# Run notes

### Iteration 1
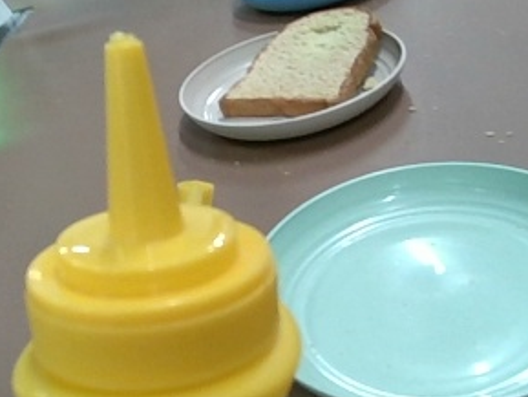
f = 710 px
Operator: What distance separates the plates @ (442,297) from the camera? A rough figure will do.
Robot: 38cm.
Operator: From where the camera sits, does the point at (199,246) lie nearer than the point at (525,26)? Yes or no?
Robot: Yes
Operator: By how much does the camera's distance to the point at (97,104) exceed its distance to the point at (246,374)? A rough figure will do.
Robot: Roughly 63cm farther from the camera.
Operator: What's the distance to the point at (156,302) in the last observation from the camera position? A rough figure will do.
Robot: Around 9cm.

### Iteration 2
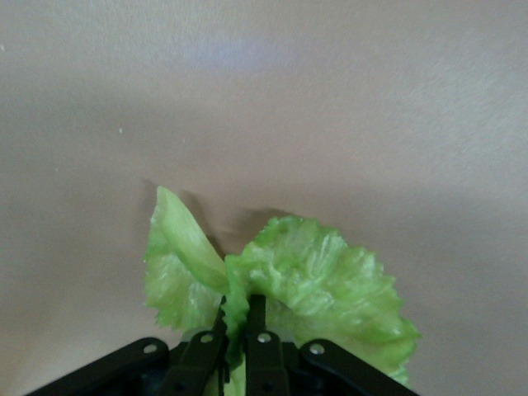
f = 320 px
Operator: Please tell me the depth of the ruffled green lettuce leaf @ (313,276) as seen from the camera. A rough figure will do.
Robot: Maybe 15cm.
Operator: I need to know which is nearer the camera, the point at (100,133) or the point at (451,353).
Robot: The point at (100,133) is nearer.
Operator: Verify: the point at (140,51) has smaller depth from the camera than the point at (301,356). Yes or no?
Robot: No
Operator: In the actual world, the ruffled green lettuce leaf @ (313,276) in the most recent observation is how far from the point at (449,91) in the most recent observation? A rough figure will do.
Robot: roughly 10cm
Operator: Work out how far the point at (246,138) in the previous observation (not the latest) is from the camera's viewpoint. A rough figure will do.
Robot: The depth is 58cm.
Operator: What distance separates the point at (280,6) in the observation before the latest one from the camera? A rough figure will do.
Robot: Close to 83cm.
